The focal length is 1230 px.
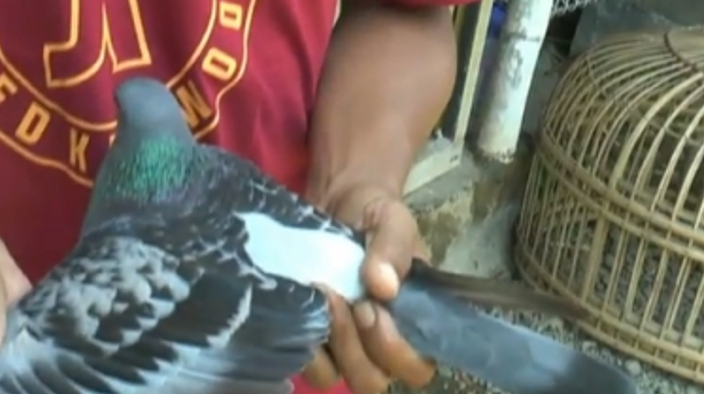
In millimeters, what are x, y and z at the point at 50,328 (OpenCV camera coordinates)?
(-178, 78, 719)

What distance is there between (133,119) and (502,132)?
190 centimetres

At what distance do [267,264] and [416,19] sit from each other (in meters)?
0.31

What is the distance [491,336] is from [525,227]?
6.43ft

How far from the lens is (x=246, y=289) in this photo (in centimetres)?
79

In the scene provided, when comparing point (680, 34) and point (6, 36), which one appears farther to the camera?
point (680, 34)

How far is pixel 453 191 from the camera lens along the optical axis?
8.31 feet

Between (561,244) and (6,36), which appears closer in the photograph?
(6,36)

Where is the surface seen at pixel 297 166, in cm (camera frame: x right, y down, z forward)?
(-4, -2, 96)

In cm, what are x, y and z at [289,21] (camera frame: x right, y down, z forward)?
(-4, -12, 88)

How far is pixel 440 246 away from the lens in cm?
254

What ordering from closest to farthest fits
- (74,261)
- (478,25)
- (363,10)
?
(74,261), (363,10), (478,25)

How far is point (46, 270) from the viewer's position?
881 mm

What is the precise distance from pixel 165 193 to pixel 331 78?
206 millimetres

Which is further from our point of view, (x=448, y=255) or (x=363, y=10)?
(x=448, y=255)

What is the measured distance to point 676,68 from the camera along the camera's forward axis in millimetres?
2549

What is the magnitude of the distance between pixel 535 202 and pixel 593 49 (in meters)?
0.36

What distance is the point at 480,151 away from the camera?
266 cm

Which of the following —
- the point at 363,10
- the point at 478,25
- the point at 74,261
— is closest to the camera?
the point at 74,261

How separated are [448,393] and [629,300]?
44 centimetres

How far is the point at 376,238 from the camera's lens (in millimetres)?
844

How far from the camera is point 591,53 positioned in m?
2.72

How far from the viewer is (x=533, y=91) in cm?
316
